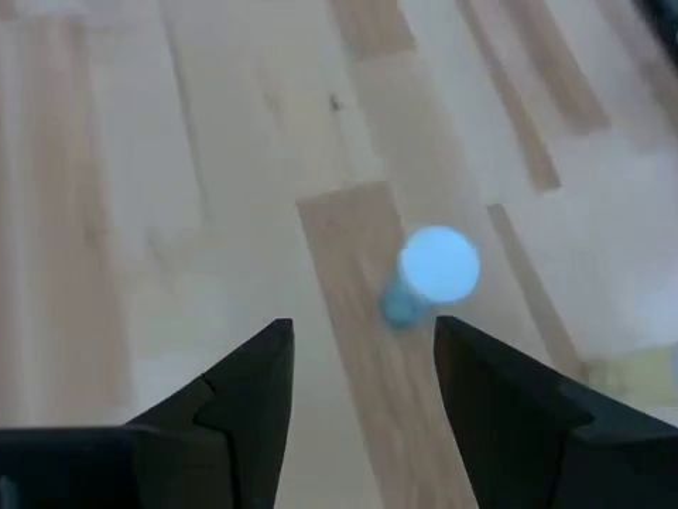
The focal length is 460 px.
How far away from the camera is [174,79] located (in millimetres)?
246

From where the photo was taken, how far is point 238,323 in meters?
0.20

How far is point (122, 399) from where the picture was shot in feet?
0.62

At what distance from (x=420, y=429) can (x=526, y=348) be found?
0.203 feet

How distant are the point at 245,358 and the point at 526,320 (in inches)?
6.68

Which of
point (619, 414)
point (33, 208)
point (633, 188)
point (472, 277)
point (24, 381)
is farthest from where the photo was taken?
point (633, 188)

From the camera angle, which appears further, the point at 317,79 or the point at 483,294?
the point at 317,79

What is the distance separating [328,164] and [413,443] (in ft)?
0.45

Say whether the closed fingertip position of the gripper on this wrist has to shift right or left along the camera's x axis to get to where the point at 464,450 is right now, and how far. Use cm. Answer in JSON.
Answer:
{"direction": "right", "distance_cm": 1.9}

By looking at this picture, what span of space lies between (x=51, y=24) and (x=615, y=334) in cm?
33.8

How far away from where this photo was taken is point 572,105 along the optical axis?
0.854 ft

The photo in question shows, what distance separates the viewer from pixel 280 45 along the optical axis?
25.9cm

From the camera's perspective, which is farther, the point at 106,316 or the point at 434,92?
the point at 434,92

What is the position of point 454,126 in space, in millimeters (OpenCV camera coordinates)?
(62, -69, 249)

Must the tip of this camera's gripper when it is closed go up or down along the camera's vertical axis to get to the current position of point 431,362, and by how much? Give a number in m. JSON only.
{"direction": "down", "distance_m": 0.028}

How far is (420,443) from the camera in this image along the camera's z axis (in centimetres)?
19.3

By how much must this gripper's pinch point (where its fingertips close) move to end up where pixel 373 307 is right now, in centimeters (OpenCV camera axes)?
(1.0, 0.4, 10.2)

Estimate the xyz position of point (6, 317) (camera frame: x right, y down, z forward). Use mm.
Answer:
(-148, 28, 196)

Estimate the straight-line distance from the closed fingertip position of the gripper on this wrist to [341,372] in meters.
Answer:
0.10

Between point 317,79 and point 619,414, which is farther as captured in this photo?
point 317,79

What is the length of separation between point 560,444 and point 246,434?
0.04 meters

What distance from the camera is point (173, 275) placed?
0.686 feet

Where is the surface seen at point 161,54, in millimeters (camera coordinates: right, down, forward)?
(-99, -111, 251)

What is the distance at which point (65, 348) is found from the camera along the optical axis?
19.4 cm

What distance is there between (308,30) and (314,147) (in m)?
0.08

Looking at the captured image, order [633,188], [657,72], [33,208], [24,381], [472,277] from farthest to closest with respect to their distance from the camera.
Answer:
[657,72] > [633,188] > [33,208] > [24,381] > [472,277]

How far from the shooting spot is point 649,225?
23.8cm
